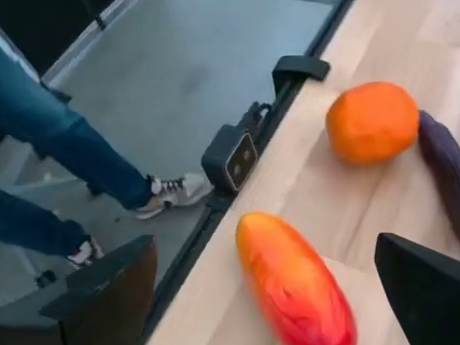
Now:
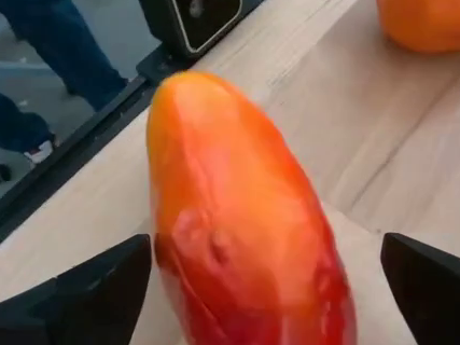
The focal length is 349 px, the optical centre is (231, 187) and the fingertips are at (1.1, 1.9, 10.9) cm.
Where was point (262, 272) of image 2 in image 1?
[307, 299]
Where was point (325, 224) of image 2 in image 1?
[330, 274]
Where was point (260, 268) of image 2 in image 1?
[305, 298]
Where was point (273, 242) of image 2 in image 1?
[308, 286]
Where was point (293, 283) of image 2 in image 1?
[321, 302]
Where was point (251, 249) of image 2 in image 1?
[300, 290]
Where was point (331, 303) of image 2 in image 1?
[339, 308]
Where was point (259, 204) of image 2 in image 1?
[298, 271]
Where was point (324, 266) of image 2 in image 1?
[333, 293]
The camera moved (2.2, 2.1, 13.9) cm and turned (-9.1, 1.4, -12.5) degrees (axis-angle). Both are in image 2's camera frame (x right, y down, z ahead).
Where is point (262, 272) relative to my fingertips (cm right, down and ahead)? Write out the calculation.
In image 1: (307, 299)
Lens distortion: small
Without the rotation = (307, 299) rotated by (9.1, -1.4, 12.5) degrees = (276, 253)
Parallax in y = 253 - 272 = -19 px
Pixels from centre = 253 - 187 = 66 px
Depth = (focal length * move down - pixels from centre * move ahead) / parallax = (349 * 2.1 - 66 * 13.9) / (-19) = (732.9 - 917.4) / (-19) = -184.5 / (-19) = 9.7 cm
Right of the camera = (x - centre x) * depth / focal length = (262 - 231) * 9.7 / 349 = 0.9 cm
Down from the camera = (y - centre y) * depth / focal length = (272 - 187) * 9.7 / 349 = 2.4 cm
Offset = (right, down, depth) - fingertips = (0.9, 2.4, 9.7) - (1.1, 1.9, 10.9) = (-0.2, 0.5, -1.2) cm
Is that point where the fingertips would close? yes
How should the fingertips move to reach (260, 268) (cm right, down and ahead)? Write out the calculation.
In image 1: (305, 298)
Lens distortion: small
Without the rotation = (305, 298) rotated by (9.1, -1.4, 12.5) degrees = (275, 251)
Parallax in y = 251 - 268 = -17 px
Pixels from centre = 251 - 187 = 64 px
Depth = (focal length * move down - pixels from centre * move ahead) / parallax = (349 * 2.1 - 64 * 13.9) / (-17) = (732.9 - 889.6) / (-17) = -156.7 / (-17) = 9.2 cm
Right of the camera = (x - centre x) * depth / focal length = (260 - 231) * 9.2 / 349 = 0.8 cm
Down from the camera = (y - centre y) * depth / focal length = (268 - 187) * 9.2 / 349 = 2.1 cm
Offset = (right, down, depth) - fingertips = (0.8, 2.1, 9.2) - (1.1, 1.9, 10.9) = (-0.3, 0.2, -1.7) cm
Is that point where the fingertips would close? yes
